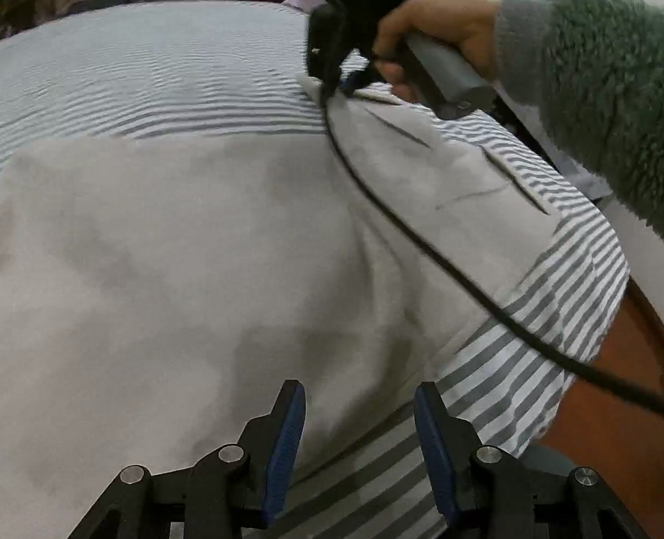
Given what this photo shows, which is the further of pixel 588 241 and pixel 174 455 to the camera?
pixel 588 241

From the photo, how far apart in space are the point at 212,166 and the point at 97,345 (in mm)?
147

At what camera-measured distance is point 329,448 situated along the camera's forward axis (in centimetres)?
13.7

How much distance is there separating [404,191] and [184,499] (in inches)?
10.60

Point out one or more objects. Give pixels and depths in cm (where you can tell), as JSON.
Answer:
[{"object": "bed", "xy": [136, 72], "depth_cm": 32.8}, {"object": "black cable", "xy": [411, 237]}, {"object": "pants", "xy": [147, 281], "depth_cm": 15.3}, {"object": "fuzzy green sleeve", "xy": [659, 110]}, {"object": "striped sheet", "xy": [522, 364], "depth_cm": 21.5}]

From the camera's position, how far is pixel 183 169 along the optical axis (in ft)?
0.699

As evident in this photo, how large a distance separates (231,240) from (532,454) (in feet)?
0.805

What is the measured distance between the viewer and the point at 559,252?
32.1cm

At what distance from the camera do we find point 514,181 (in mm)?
384

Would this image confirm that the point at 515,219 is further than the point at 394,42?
Yes

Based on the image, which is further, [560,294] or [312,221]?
[560,294]

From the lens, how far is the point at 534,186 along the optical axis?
0.422m

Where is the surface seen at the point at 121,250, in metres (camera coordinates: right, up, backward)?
(-0.115, 0.013, -0.159)

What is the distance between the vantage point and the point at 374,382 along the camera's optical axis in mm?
161

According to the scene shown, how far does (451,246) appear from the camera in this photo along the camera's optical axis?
251 millimetres

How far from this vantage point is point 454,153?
0.372 meters

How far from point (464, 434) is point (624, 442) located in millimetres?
1387

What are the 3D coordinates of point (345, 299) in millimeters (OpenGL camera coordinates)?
(7, -16, -182)
